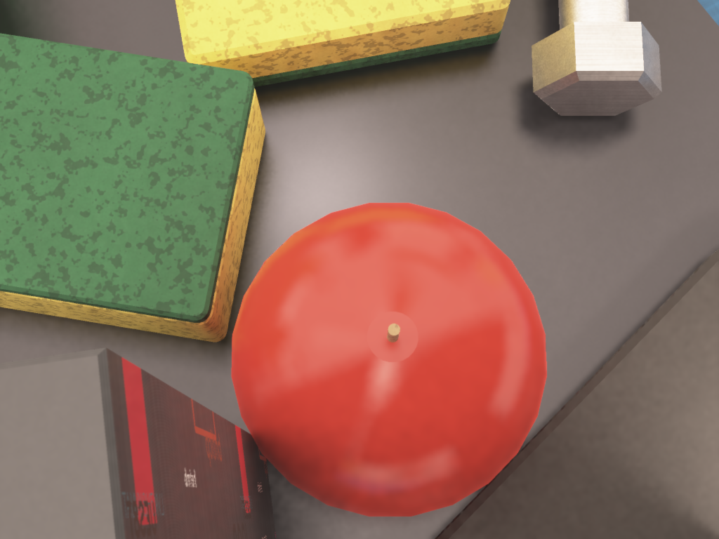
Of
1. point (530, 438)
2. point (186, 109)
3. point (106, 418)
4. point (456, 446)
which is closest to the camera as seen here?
point (106, 418)

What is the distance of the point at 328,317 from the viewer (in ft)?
0.778

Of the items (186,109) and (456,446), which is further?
(186,109)

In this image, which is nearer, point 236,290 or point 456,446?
point 456,446

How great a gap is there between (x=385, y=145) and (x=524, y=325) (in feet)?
0.298

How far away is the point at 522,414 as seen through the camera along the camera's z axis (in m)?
0.248

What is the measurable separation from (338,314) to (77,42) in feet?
0.464

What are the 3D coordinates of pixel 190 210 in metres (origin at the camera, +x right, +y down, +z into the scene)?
(-0.042, -0.015, 0.272)

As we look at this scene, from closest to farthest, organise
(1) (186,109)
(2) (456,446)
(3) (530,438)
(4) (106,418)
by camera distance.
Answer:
(4) (106,418), (2) (456,446), (1) (186,109), (3) (530,438)

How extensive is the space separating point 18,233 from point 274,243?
73 millimetres

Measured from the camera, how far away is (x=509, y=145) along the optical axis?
0.318m

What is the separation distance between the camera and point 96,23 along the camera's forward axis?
1.069ft

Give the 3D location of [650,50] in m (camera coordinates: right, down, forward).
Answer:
(0.080, -0.060, 0.298)

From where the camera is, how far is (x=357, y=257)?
24.2 cm

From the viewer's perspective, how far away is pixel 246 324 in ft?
0.830

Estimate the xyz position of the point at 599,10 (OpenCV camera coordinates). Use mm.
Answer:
(66, -71, 299)

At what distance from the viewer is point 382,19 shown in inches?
11.72

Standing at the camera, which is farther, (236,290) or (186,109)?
(236,290)

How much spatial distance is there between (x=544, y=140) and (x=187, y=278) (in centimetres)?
11.6

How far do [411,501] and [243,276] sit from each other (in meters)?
0.093

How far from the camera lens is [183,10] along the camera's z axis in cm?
29.8

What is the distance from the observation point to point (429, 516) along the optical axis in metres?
0.296
